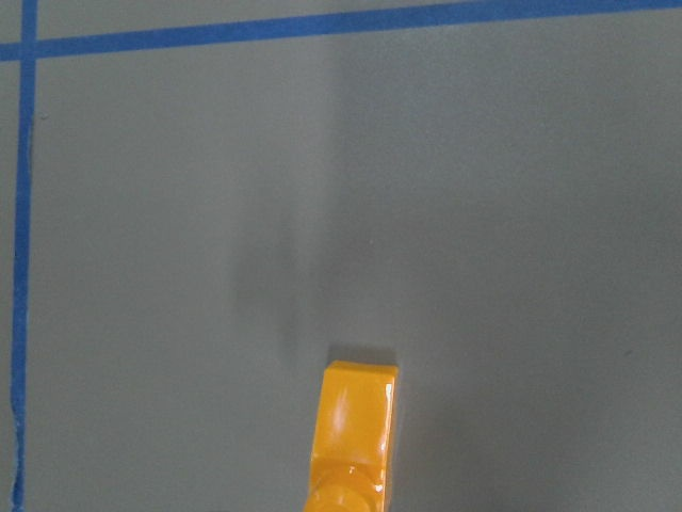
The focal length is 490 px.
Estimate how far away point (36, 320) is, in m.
0.27
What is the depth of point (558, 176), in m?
0.22
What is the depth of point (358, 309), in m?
0.23
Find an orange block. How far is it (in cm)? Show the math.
Position in the image: (352, 445)
Edges: (314, 436), (390, 440)
Apparent size = √((390 − 314)² + (440 − 436)²) = 76 px
Real size ≈ 3.1 cm
Distance = focal length × real size / apparent size = 490 × 3.1 / 76 = 20.0 cm
